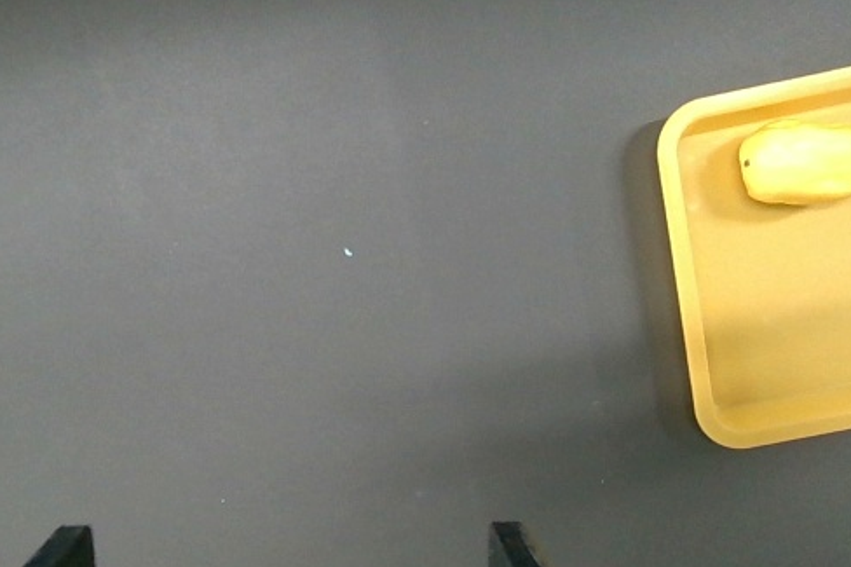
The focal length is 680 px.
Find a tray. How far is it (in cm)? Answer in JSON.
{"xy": [782, 286], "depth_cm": 52.1}
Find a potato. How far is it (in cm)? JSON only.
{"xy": [797, 161], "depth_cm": 48.0}
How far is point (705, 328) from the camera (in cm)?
52.5
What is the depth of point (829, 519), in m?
0.545
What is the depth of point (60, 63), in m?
0.517
